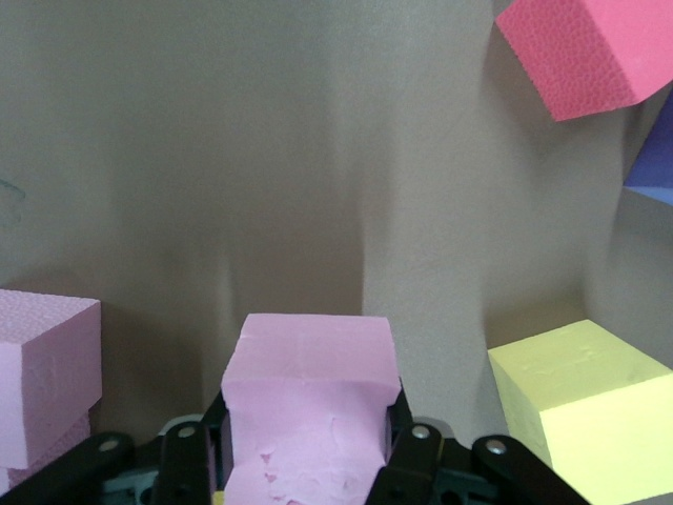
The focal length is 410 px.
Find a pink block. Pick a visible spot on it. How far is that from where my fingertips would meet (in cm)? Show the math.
Where the fingertips would meet: at (314, 411), depth ~ 16.4 cm
Pink block: at (49, 334), depth ~ 18.9 cm
Forward = object depth - fingertip depth = 18.9 - 16.4 = 2.5 cm
Right of the fingertips ~ -12.5 cm
Down from the fingertips ~ -2.6 cm
Total distance = sqrt(forward**2 + right**2 + down**2) = sqrt(2.5**2 + (-12.5)**2 + (-2.6)**2) = 13.0 cm
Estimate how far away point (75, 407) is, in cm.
21.5
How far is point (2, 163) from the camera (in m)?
0.21
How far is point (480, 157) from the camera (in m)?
0.21
